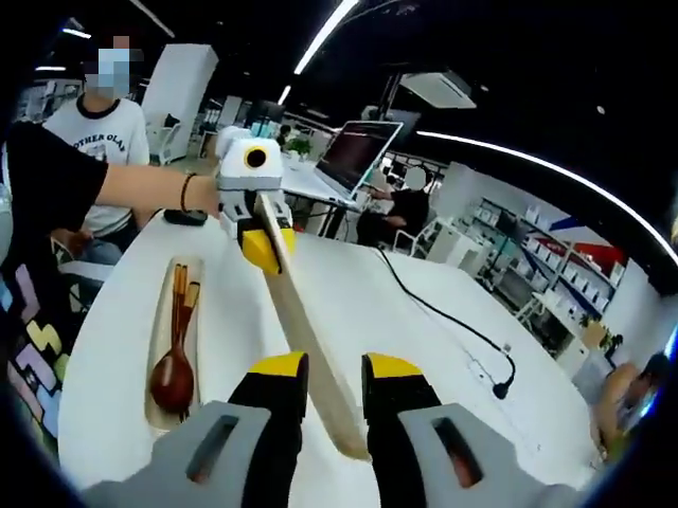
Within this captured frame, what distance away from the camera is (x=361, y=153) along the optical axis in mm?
558

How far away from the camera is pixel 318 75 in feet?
11.187

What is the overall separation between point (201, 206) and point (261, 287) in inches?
5.86

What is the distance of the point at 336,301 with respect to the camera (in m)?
0.369

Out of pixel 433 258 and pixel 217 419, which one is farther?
pixel 433 258

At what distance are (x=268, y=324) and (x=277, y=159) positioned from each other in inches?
7.91

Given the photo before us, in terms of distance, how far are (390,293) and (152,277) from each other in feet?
1.449

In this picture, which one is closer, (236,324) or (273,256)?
(273,256)

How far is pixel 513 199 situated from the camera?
12.106ft

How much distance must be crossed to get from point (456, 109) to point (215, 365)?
13.791 feet

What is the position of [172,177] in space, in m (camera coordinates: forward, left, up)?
(0.255, 0.246, 0.117)

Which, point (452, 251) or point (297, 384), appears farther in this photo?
point (452, 251)

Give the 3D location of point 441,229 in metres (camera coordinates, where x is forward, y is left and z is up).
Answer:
(3.134, -1.605, 0.391)

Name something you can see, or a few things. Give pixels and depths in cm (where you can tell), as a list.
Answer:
- white counter [360,307]: 38.0 cm
- lid [307,348]

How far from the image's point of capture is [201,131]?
3905mm

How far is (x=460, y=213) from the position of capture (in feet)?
15.404

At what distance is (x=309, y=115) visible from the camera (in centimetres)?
458.5

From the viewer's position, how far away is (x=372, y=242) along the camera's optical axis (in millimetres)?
2203
